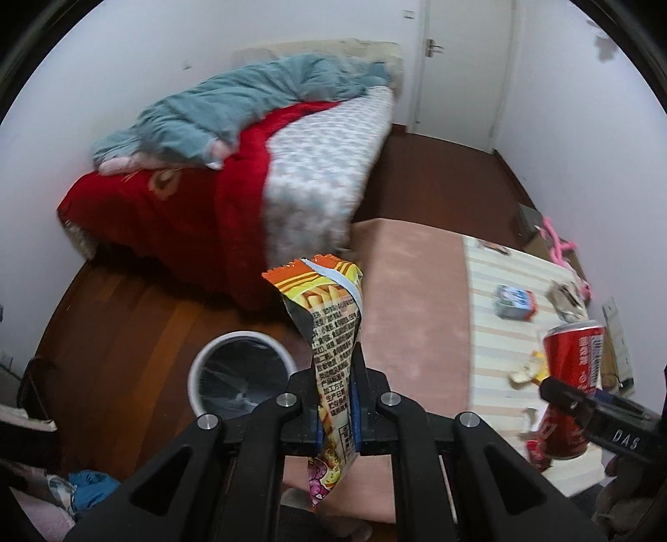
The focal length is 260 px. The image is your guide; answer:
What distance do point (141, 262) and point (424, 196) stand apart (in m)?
1.67

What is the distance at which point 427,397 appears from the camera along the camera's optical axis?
32.8cm

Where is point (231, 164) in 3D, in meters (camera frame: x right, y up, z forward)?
(-0.273, 0.309, 0.577)

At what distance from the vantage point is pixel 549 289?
17.69 inches

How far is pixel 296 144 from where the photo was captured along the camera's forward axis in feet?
2.46

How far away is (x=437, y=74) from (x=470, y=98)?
38.6cm

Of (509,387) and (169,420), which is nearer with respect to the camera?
(509,387)

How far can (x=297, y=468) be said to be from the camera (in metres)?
0.31

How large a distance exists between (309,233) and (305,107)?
851 mm

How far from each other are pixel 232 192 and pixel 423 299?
501mm

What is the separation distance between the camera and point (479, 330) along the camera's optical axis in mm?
393

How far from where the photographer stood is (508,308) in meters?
0.39

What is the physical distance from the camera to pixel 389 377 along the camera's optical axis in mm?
349

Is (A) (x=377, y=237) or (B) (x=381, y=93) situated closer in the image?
(A) (x=377, y=237)

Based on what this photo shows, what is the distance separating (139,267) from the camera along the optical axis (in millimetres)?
1051

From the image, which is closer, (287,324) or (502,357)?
(502,357)

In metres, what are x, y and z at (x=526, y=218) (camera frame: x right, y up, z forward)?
(1.145, 0.390, 1.199)
